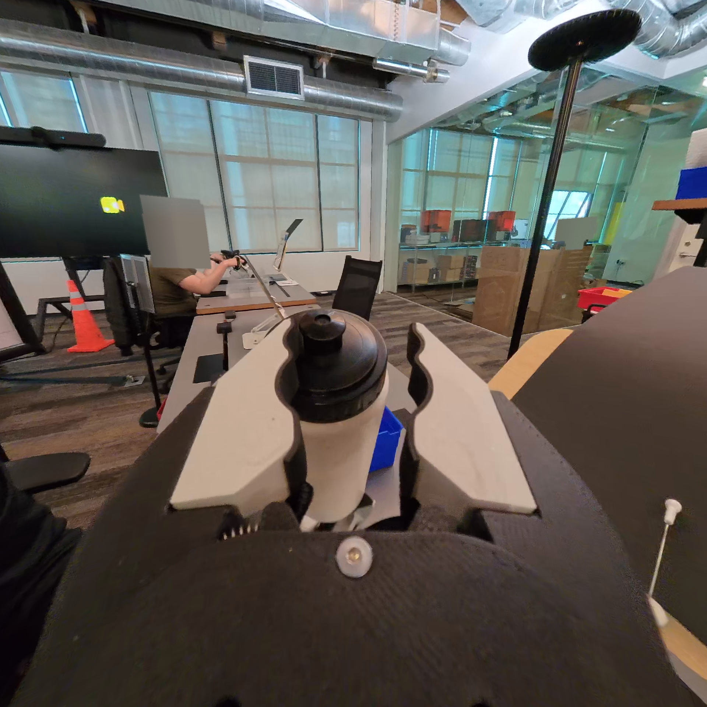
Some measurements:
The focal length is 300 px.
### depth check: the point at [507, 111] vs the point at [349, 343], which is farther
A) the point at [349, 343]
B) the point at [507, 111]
B

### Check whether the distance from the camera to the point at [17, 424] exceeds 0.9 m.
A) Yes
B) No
A

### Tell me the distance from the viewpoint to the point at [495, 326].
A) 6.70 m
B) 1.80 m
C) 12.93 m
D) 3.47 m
D

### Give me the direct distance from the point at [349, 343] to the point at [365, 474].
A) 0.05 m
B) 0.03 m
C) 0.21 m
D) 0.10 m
D

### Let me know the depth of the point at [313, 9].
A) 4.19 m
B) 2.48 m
B

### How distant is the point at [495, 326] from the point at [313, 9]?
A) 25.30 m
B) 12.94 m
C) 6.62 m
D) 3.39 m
D

